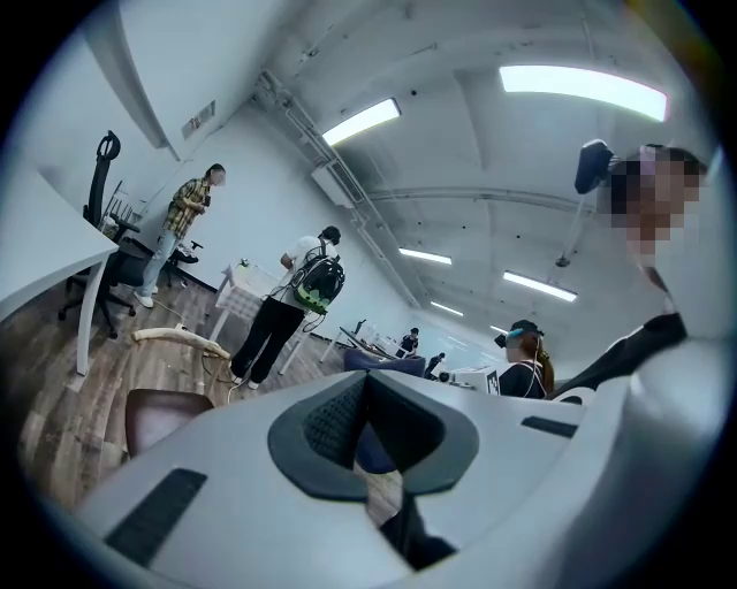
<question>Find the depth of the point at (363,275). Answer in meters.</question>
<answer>The depth is 4.730 m.</answer>
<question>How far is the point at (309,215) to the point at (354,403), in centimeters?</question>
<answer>Looks like 375.9 cm.</answer>
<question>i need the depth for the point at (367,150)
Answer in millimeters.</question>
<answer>Its depth is about 2447 mm.</answer>
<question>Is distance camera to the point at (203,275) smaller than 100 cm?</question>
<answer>no</answer>
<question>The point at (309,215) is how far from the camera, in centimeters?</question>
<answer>The depth is 329.4 cm.</answer>
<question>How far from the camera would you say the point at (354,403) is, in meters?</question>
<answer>The point at (354,403) sits about 0.090 m away.</answer>
